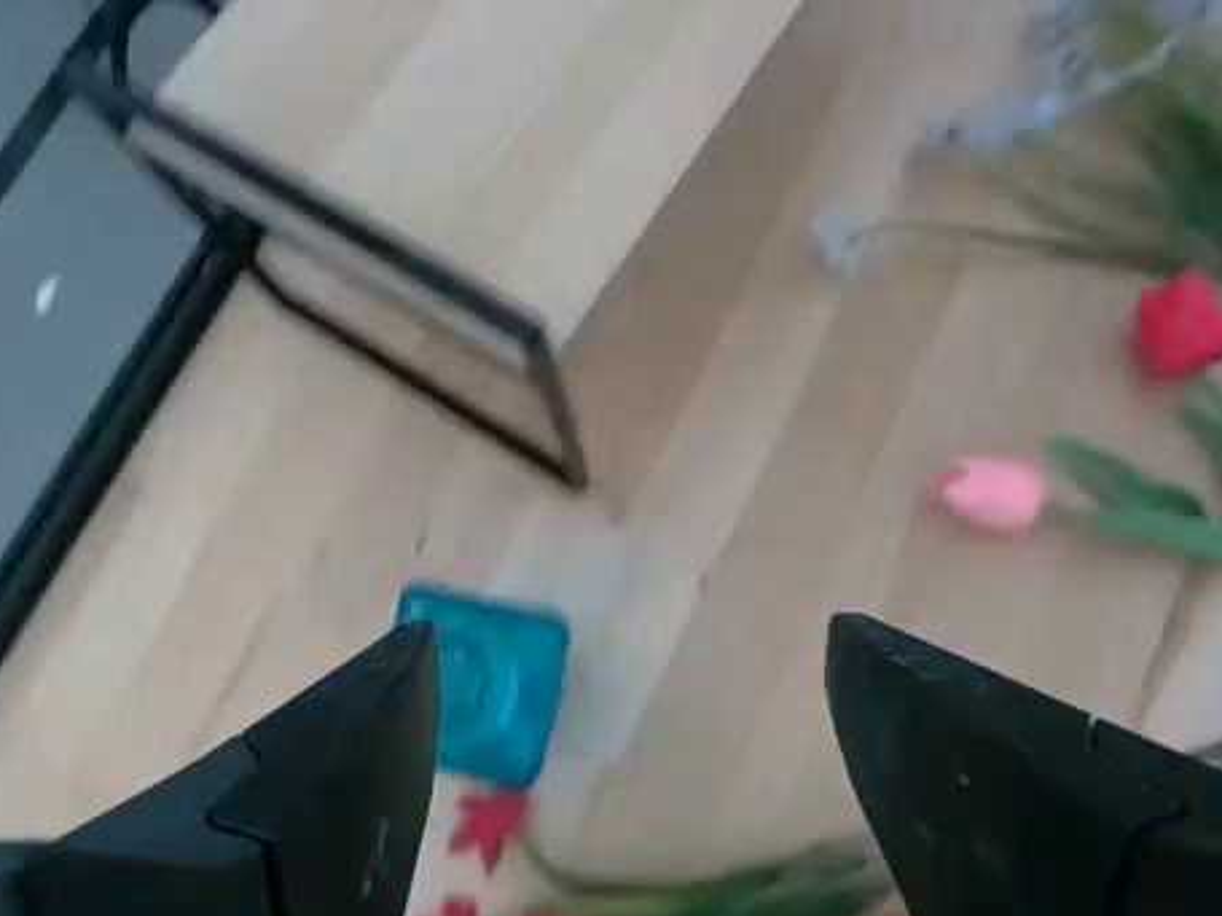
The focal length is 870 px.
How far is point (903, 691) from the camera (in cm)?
8.5
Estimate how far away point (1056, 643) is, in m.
0.383
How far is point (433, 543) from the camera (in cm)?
42.9
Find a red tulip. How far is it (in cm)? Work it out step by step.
Pixel: (1188, 331)
Edge pixels: (1157, 285), (1199, 369)
Span in the image = sqrt((1199 - 1157)^2 + (369 - 285)^2) = 94 px
True span ≈ 4.2 cm
Distance from the camera = focal length * true span / span in the image = 870 * 4.2 / 94 = 38.9 cm
